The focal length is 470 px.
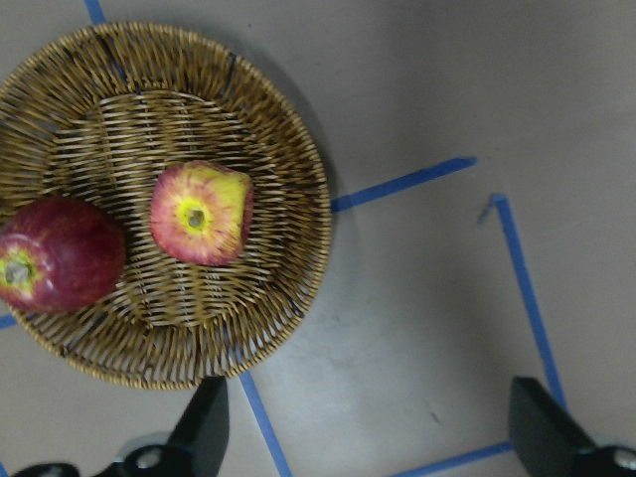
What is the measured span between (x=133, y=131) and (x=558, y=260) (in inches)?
13.09

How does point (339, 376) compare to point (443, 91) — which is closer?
point (443, 91)

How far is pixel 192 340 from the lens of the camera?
360mm

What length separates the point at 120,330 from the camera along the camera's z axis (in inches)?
14.11

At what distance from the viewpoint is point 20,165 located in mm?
331

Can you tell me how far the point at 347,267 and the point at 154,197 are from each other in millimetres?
151

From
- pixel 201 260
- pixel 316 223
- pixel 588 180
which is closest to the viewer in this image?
pixel 201 260

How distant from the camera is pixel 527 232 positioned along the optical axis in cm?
35.2

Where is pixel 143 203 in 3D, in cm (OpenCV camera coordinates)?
(-13.7, -2.6, 34.7)

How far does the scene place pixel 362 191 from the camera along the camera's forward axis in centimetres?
34.8

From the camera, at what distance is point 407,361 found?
376 mm

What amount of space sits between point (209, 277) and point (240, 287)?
26 mm

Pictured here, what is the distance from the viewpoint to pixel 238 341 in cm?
34.7

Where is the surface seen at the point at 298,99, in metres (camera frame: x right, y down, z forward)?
(-0.020, -0.099, 0.335)

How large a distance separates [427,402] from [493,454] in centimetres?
7.4

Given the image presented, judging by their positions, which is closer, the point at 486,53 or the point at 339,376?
the point at 486,53

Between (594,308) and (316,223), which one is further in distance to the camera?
(594,308)

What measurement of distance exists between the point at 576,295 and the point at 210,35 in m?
0.337

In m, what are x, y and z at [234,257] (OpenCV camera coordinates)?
(-0.060, 0.013, 0.300)

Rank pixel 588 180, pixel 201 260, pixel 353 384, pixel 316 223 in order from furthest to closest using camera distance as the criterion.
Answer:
pixel 353 384
pixel 588 180
pixel 316 223
pixel 201 260

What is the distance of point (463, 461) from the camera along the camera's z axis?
1.287 feet

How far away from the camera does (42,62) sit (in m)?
0.298

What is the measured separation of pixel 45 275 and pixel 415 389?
0.282m
